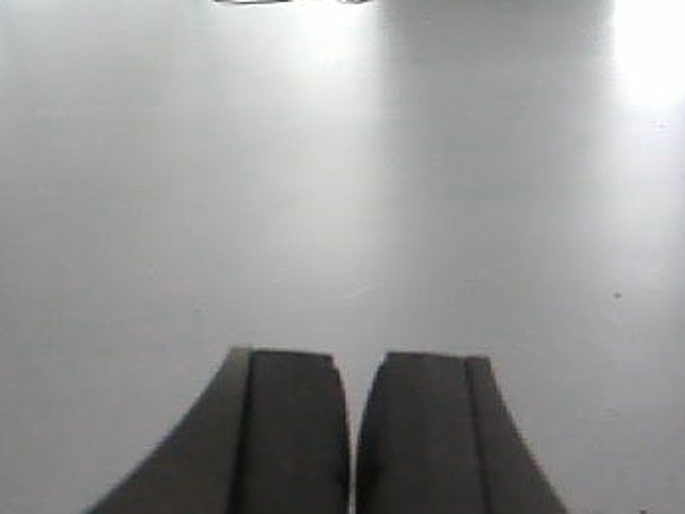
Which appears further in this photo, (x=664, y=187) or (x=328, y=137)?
(x=328, y=137)

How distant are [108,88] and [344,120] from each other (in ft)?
2.541

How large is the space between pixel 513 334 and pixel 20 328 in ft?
2.831

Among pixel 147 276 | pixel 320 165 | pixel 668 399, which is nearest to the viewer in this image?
pixel 668 399

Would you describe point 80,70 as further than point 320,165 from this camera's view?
Yes

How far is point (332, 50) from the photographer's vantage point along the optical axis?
118.11 inches

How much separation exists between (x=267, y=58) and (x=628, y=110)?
1.110 metres

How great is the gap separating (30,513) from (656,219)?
4.192ft

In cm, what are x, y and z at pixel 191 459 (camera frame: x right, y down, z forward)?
(-1.6, 2.1, 10.3)

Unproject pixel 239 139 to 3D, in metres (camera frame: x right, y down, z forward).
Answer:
(-0.259, -0.294, 2.426)

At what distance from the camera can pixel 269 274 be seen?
185.3cm

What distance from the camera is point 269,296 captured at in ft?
5.847

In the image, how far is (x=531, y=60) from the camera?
2.787m

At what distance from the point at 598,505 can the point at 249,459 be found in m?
1.288

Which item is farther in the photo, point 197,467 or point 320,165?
point 320,165

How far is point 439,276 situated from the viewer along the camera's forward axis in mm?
1809

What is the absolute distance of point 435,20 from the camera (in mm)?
3177

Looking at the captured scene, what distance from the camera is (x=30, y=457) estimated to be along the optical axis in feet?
4.742

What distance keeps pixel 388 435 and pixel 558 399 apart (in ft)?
4.699

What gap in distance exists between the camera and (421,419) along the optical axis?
11.2 centimetres

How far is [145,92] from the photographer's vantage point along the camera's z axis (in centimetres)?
276.7

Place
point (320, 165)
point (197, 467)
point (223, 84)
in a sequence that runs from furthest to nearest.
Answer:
1. point (223, 84)
2. point (320, 165)
3. point (197, 467)

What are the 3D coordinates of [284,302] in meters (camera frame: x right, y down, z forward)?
(-0.104, 0.082, 1.765)
